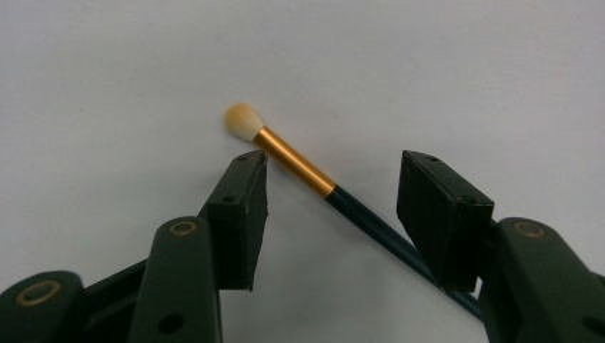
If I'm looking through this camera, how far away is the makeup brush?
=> Maybe 116 mm.
